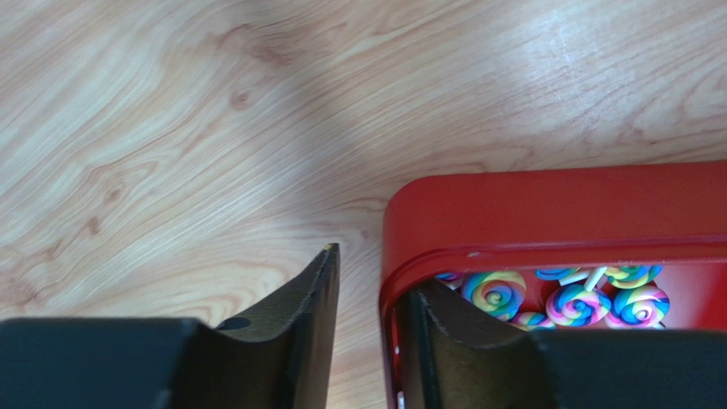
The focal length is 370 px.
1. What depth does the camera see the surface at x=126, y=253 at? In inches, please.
About 6.9 in.
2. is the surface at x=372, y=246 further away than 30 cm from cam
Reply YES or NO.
NO.
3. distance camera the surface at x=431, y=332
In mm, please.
About 71 mm.
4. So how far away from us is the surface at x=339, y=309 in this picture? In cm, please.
About 18.2 cm.
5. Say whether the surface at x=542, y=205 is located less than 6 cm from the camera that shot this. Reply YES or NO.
NO.
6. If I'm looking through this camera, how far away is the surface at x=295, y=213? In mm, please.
About 160 mm.
